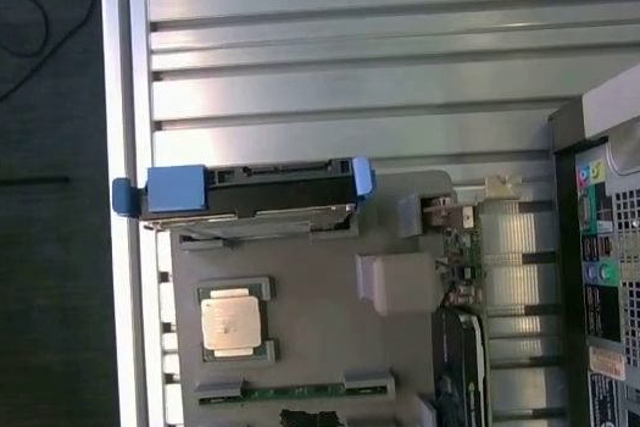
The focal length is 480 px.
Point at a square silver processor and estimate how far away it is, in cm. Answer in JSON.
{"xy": [232, 311], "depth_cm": 35.4}
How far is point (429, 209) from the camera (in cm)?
31.6
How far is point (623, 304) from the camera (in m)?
0.31
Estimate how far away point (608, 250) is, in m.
0.32
